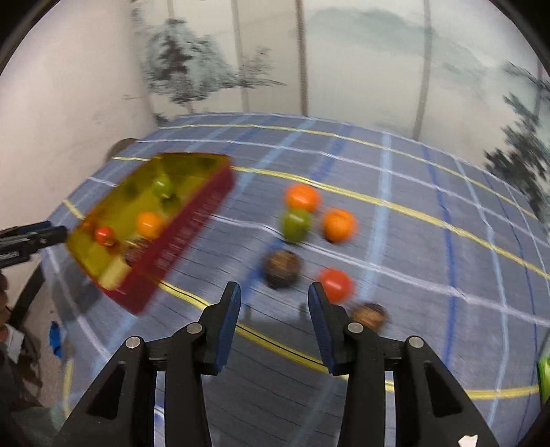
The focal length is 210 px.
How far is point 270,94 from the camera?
0.916 m

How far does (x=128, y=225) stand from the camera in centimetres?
27.3

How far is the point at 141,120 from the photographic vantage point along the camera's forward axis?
140.7 centimetres

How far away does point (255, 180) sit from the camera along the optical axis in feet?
1.044

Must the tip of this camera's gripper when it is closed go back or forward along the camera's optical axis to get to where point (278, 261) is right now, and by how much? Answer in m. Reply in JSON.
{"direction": "forward", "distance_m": 0.054}

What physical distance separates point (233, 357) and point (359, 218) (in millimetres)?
208

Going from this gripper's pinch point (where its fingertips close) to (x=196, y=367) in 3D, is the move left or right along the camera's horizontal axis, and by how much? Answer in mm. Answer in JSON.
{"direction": "left", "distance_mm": 27}

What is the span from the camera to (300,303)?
0.181 meters

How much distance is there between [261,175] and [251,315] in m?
0.224

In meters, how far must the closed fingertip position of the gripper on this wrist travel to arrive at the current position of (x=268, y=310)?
0.059

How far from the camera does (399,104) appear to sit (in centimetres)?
60.1

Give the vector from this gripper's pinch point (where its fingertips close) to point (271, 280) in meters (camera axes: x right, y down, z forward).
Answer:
(-0.003, 0.004, 0.052)

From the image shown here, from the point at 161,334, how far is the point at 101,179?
0.500 metres

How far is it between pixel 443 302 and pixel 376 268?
0.088 m

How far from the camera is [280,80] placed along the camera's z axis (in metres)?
0.811

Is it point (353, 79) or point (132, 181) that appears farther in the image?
point (353, 79)

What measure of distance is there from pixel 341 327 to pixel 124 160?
25.56 inches

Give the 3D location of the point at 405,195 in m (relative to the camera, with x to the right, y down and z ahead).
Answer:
(0.202, -0.058, 0.274)

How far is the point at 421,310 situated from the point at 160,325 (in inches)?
9.94

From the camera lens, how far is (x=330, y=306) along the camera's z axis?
9.0 centimetres

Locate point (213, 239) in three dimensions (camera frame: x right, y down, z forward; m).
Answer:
(-0.070, 0.008, 0.240)

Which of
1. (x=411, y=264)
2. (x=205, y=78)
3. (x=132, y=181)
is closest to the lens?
(x=411, y=264)

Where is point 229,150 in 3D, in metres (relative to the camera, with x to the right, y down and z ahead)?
(-0.089, -0.170, 0.407)

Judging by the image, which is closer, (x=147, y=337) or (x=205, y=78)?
(x=147, y=337)

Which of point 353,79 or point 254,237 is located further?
point 353,79

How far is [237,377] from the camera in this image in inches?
5.44

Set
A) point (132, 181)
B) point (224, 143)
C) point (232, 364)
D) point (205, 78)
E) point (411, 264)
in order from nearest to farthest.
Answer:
1. point (232, 364)
2. point (411, 264)
3. point (132, 181)
4. point (224, 143)
5. point (205, 78)
